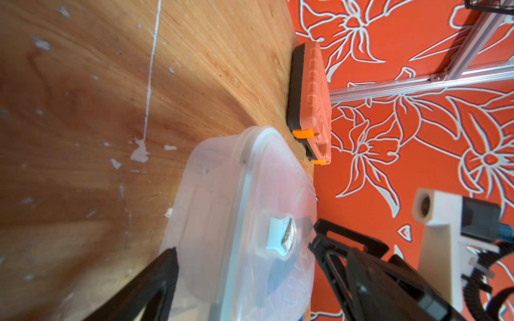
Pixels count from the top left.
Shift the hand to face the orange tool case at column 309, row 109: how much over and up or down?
right: 9 cm and up: 1 cm
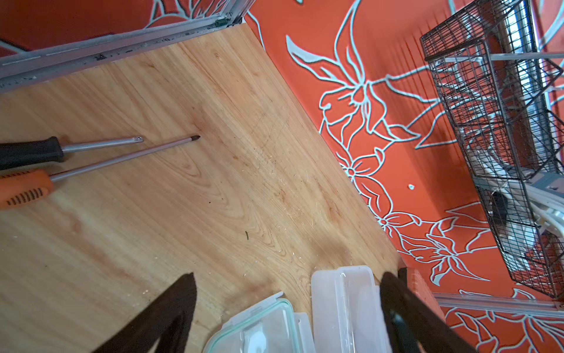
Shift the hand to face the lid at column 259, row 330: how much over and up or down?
left: 3 cm and down: 21 cm
